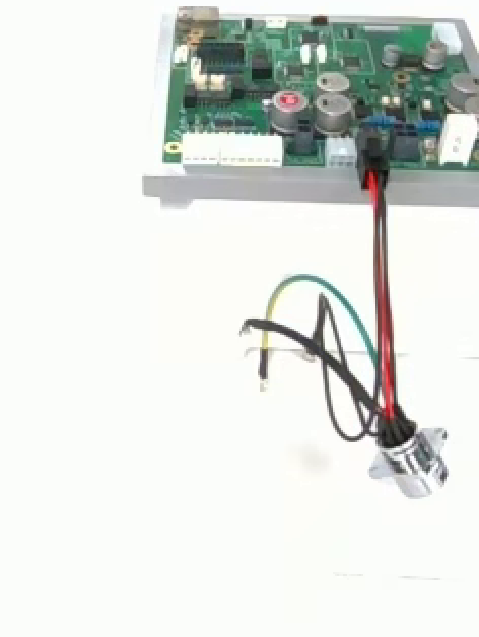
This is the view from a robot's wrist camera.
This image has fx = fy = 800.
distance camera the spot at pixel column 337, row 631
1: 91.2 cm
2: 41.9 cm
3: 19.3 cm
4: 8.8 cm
2: 41.9 cm

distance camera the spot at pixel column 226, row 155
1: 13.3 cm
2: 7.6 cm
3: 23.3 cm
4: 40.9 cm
4: 40.9 cm

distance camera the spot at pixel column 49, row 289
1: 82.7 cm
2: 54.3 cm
2: 54.3 cm

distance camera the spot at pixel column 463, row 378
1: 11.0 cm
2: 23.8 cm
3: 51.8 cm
3: 51.8 cm

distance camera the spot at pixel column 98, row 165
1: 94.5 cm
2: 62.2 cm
2: 62.2 cm

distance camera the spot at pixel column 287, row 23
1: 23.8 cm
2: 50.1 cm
2: 50.1 cm

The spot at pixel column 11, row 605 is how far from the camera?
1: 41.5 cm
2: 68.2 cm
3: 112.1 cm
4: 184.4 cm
1: 41.5 cm

